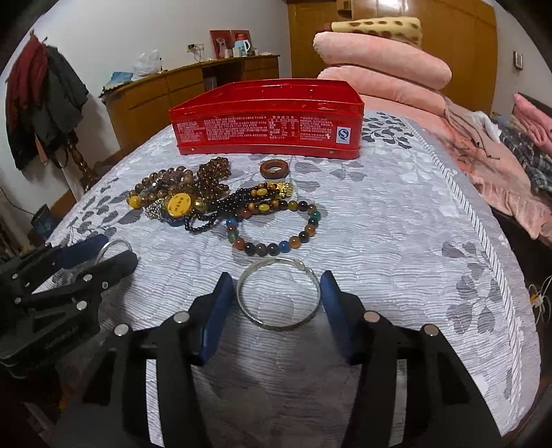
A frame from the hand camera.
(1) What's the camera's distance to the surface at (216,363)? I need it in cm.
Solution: In camera coordinates, the surface at (216,363) has a depth of 8.8 cm.
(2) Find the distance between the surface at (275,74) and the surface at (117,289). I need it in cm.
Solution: The surface at (275,74) and the surface at (117,289) are 299.6 cm apart.
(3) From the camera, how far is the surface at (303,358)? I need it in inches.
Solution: The surface at (303,358) has a depth from the camera of 3.5 in.
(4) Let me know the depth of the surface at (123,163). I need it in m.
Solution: The range from the camera to the surface at (123,163) is 0.282 m.
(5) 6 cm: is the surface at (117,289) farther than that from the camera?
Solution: Yes
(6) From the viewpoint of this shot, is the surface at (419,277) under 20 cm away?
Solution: Yes
